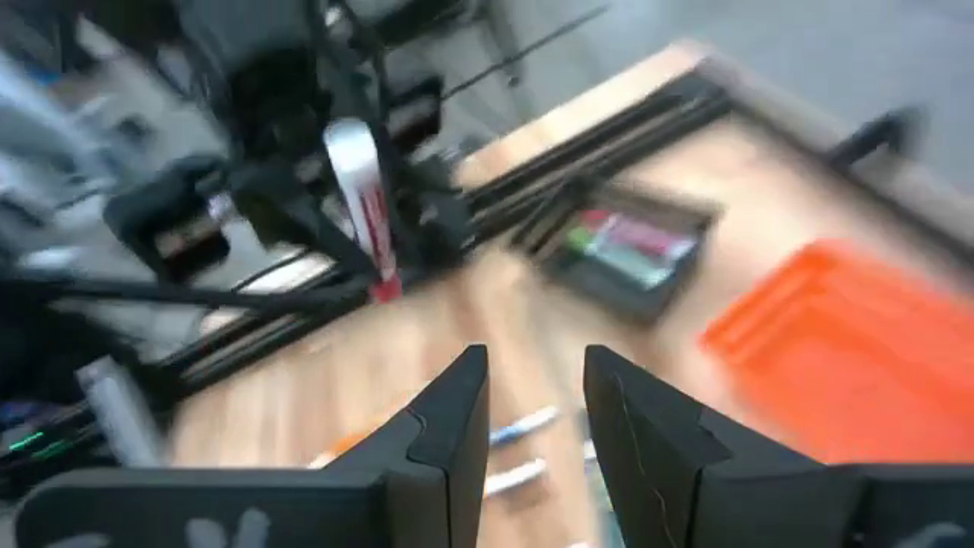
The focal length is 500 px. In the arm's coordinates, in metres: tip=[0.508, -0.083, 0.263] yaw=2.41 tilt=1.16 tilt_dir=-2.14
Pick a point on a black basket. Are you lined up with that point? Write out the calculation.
Black basket: at (632, 254)
Spot straight below the gripper: below the picture
Offset right in the picture ~ 0.036 m
Offset up in the picture ~ 0.255 m
Picture right, in the arm's axes = (cos(yaw), sin(yaw)) = (cos(2.41), sin(2.41)) = (-0.744, 0.668)
Picture up, in the arm's axes = (-sin(yaw), cos(yaw)) = (-0.668, -0.744)
Move = offset right * picture right + offset up * picture up = 0.036 * (-0.744, 0.668) + 0.255 * (-0.668, -0.744) = (-0.197, -0.166) m
New position = tip + move = (0.508, -0.083) + (-0.197, -0.166) = (0.311, -0.249) m
Distance to move = sqrt((-0.197)**2 + (-0.166)**2) = 0.258 m
Lined up (within 0.02 m)? 0.258 >= 0.02, so no
